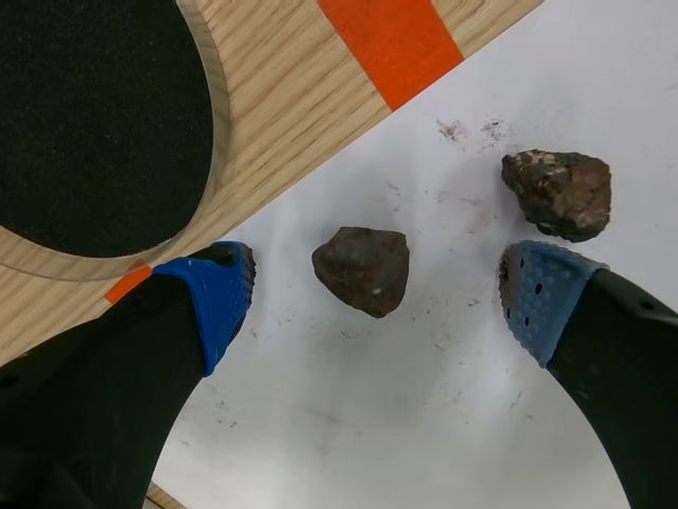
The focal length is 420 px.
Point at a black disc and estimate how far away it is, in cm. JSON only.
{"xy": [95, 118], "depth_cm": 10.3}
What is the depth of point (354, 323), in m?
0.13
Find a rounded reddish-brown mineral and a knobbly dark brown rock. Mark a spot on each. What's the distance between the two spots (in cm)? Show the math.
Rounded reddish-brown mineral: pixel (361, 271), depth ≈ 9.9 cm
Knobbly dark brown rock: pixel (557, 190), depth ≈ 8.7 cm
Gap across the image ≈ 4.4 cm
Depth gap = 9.9 - 8.7 = 1.2 cm
Distance = sqrt(gap across the image^2 + depth gap^2) = sqrt(4.4^2 + 1.2^2) = 4.6 cm
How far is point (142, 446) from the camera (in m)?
0.08
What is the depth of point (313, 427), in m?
0.15
